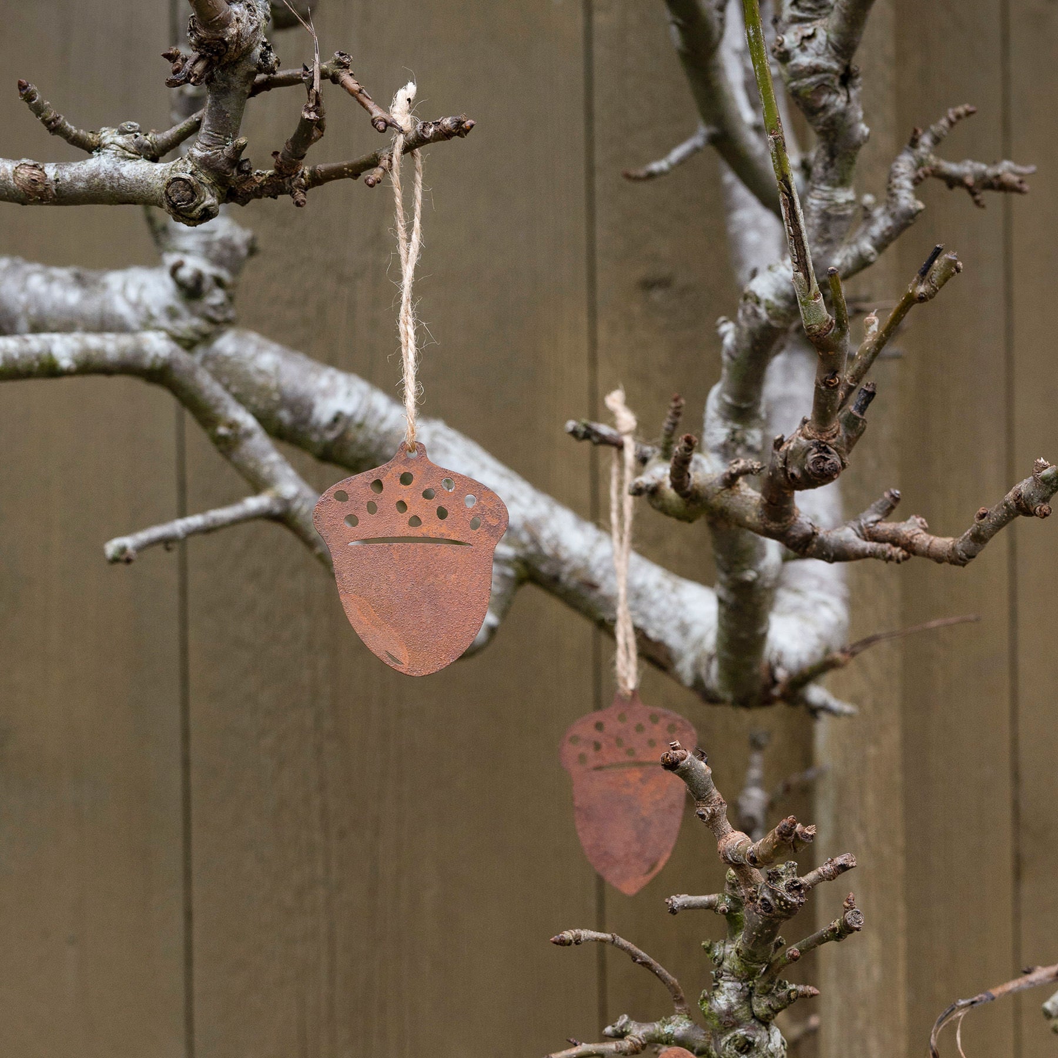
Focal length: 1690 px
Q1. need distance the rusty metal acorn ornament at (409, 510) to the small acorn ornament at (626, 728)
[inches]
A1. Close to 6.3in.

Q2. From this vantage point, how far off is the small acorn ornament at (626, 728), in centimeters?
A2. Approximately 66.2cm.

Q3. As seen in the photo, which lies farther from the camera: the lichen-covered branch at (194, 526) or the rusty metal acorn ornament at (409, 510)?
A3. That's the lichen-covered branch.

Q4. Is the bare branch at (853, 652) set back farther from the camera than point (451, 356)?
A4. no

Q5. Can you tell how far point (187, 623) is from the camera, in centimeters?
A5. About 90.9cm from the camera.

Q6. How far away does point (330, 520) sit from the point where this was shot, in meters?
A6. It's about 0.546m away.

